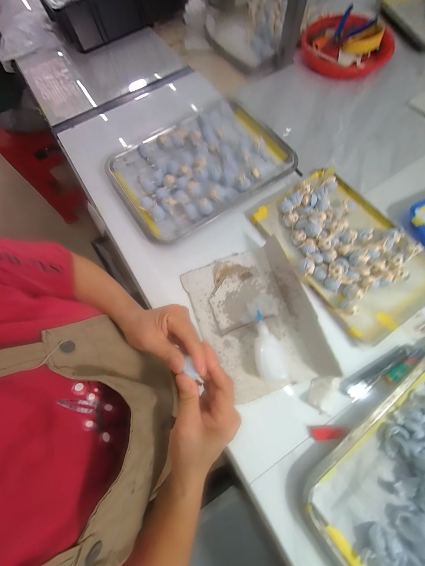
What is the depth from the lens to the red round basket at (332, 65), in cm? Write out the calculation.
Edges: (300, 46), (395, 46)
True size across the line of sight ≈ 24.6 cm
Apparent size = 395 - 300 = 95 px
Focal length ≈ 200 px
Distance = focal length * true size / apparent size = 200 * 24.6 / 95 = 51.8 cm
